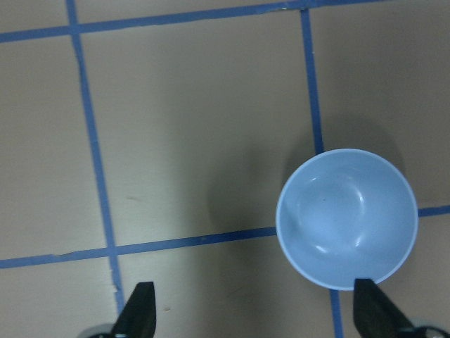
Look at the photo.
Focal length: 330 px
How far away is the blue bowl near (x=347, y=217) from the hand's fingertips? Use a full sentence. The Euclidean distance from the gripper fingertips to the blue bowl near (x=347, y=217) is 23cm.
